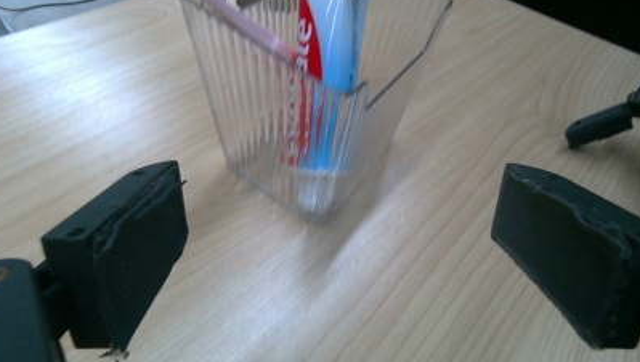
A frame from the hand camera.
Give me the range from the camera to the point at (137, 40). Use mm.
Roughly 315 mm.

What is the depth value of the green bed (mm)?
I don't see a green bed.

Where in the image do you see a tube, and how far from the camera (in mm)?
(331, 63), 176 mm

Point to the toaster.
I don't see any toaster in this image.

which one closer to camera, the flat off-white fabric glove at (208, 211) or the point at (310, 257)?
I don't see the flat off-white fabric glove anywhere in the frame.

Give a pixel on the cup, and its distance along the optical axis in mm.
(299, 143), 174 mm

